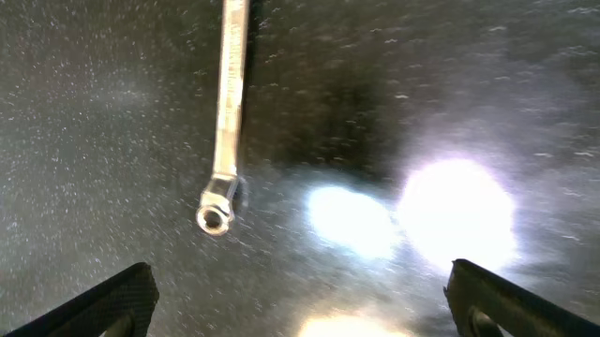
(1) What distance separates the wrench at (227, 104) from the camera?
A) 0.163 metres B) 0.096 metres
Solution: A
(2) Taking the spot at (369, 169) as the closer one, how much farther is the spot at (84, 222)?
A) 0.083 metres B) 0.022 metres C) 0.164 metres D) 0.042 metres
Solution: D
(3) Could you tell me how far apart the wrench at (227, 104) and the spot at (242, 139) really are?
Solution: 0.021 metres
(4) Compared with the spot at (320, 128), is the spot at (171, 213) farther from the camera?
A) No B) Yes
Solution: B
(5) How far is the spot at (334, 277) from where the picture was taken?
A) 0.179 metres B) 0.283 metres
Solution: A
(6) What is the Euclidean distance between the spot at (334, 277) and the spot at (369, 169)?
A) 0.121 metres B) 0.068 metres C) 0.038 metres D) 0.021 metres
Solution: B
